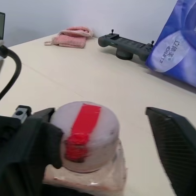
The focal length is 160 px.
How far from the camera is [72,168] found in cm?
8.9

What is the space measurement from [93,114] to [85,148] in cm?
2.1

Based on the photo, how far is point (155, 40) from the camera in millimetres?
606

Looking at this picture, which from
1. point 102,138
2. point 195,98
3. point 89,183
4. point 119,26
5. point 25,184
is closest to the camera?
point 25,184

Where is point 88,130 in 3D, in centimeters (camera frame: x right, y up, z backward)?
(-0.5, -1.7, -8.5)

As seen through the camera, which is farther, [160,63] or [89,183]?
[160,63]

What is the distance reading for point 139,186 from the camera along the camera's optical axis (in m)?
0.24

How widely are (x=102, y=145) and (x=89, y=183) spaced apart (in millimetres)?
48

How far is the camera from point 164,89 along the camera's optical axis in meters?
0.46

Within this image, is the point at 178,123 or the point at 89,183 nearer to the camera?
the point at 178,123

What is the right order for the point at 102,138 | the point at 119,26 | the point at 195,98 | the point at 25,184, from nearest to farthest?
the point at 25,184 < the point at 102,138 < the point at 195,98 < the point at 119,26

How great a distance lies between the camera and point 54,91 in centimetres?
39.6

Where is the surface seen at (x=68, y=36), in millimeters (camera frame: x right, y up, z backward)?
(-124, 258, -665)

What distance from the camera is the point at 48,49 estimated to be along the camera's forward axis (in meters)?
0.59

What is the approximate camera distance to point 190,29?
42.9cm

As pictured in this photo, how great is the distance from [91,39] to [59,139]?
0.70 meters

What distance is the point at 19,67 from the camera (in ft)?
0.49

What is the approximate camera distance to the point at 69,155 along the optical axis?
0.274 ft

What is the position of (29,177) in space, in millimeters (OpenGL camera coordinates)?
(-28, -32, -62)

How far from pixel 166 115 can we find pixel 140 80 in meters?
0.42

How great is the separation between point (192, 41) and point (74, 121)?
45.2 centimetres

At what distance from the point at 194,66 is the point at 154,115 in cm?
40.8

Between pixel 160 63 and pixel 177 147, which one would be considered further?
pixel 160 63
